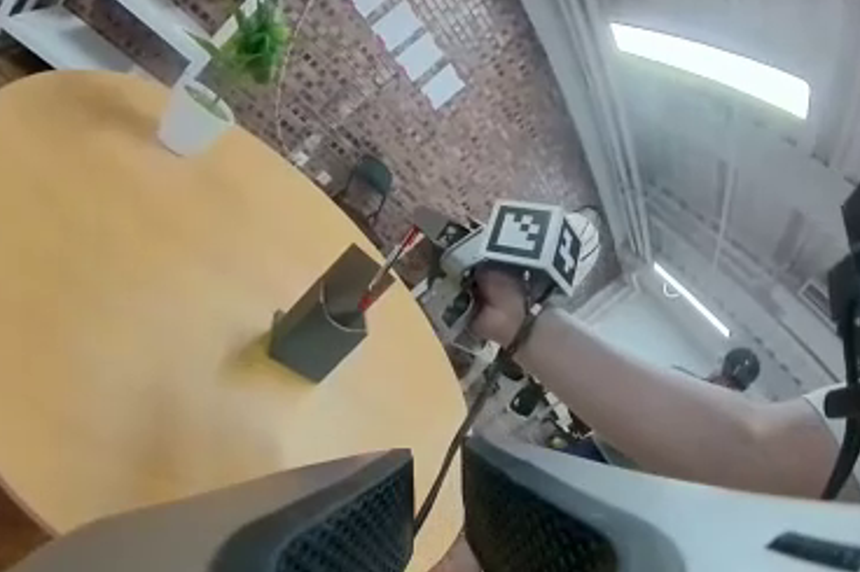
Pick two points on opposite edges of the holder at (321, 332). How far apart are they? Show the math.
True size ≈ 9.1 cm
Edges: (307, 291), (359, 344)
Size in pixels = sqrt((359 - 307)^2 + (344 - 291)^2) = 74 px
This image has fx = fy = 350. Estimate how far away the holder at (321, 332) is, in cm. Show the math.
Depth = focal length * true size / size in pixels = 350 * 9.1 / 74 = 43.0 cm
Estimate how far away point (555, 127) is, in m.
2.988
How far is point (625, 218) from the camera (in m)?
4.016
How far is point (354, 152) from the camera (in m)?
2.445
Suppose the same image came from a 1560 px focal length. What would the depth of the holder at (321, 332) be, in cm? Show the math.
Depth = focal length * true size / size in pixels = 1560 * 9.1 / 74 = 191.8 cm
